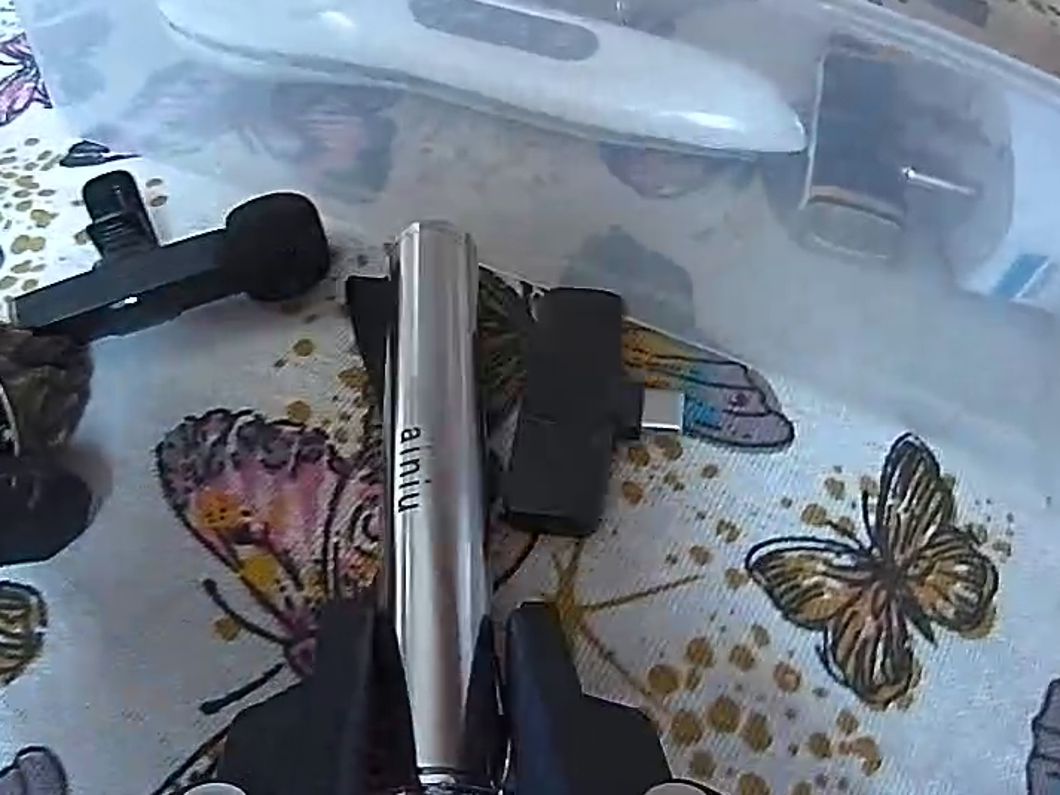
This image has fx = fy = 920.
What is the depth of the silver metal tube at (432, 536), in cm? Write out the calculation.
Physical size ≈ 1.3 cm
Edge pixels: (386, 536), (483, 536)
Size in pixels = 483 - 386 = 97 px
Distance = focal length · physical size / size in pixels = 920 · 1.3 / 97 = 12.3 cm
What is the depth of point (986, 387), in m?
0.126
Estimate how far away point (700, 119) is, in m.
0.120
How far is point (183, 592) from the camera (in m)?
0.133
